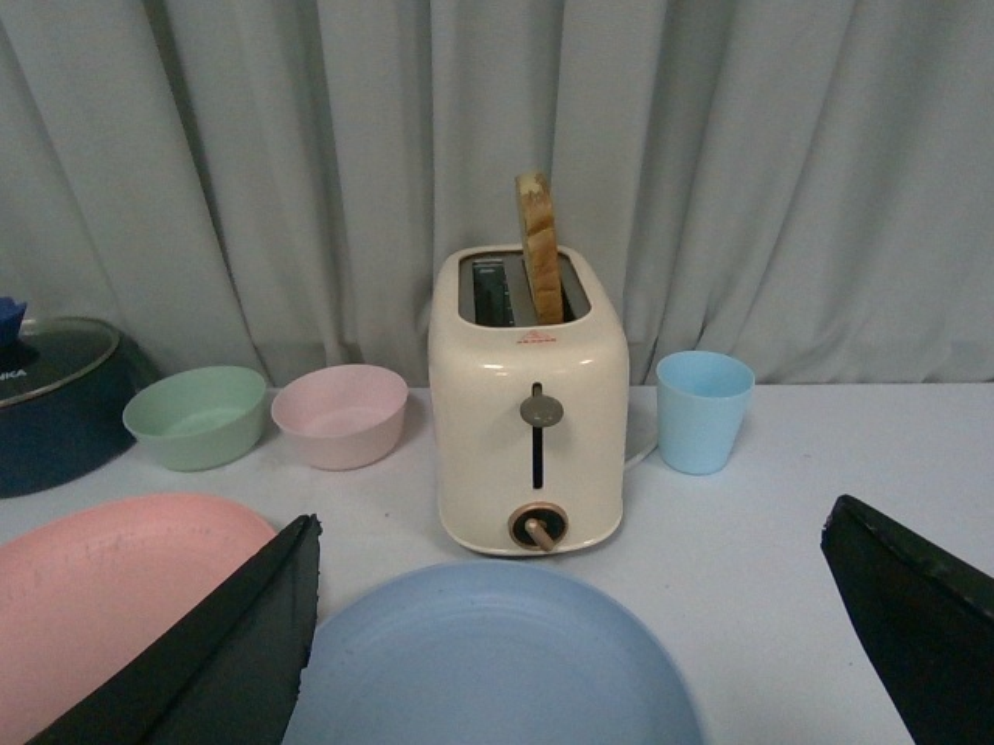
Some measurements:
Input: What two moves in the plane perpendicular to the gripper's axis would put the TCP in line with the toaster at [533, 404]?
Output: It's 0.011 meters right and 0.115 meters down in the gripper's frame.
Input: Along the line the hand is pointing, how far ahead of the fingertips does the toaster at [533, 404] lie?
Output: Around 0.216 meters to go.
